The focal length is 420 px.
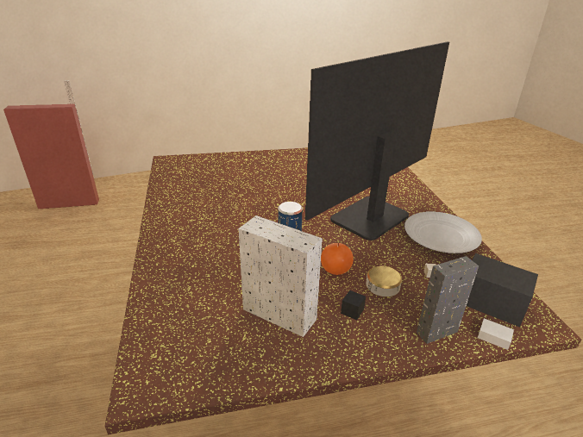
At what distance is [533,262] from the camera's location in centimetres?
223.2

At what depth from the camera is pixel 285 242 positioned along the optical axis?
0.815m

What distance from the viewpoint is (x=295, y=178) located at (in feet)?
5.086

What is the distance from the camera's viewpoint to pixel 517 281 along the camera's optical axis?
3.050 feet

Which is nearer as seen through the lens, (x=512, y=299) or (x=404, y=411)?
(x=512, y=299)

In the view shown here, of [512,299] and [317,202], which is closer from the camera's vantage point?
[512,299]

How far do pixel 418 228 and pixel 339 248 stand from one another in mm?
344

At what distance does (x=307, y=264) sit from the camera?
0.803 metres

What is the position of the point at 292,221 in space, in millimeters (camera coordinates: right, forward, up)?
(4, 1120, -9)

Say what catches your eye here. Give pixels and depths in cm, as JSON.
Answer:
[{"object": "box", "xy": [446, 298], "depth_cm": 83.3}, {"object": "can", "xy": [384, 281], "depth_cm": 101.1}, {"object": "block", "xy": [353, 304], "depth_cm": 93.3}]

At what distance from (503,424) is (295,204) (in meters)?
1.090

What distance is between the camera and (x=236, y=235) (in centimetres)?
122.9

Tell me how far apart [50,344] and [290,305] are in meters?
1.321

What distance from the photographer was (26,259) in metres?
2.189

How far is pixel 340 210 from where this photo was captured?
1.361 metres

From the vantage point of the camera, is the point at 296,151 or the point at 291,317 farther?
the point at 296,151

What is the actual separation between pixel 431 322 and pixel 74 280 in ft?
5.868

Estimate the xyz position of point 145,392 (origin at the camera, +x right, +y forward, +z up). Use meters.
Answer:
(-0.269, 0.788, -0.321)
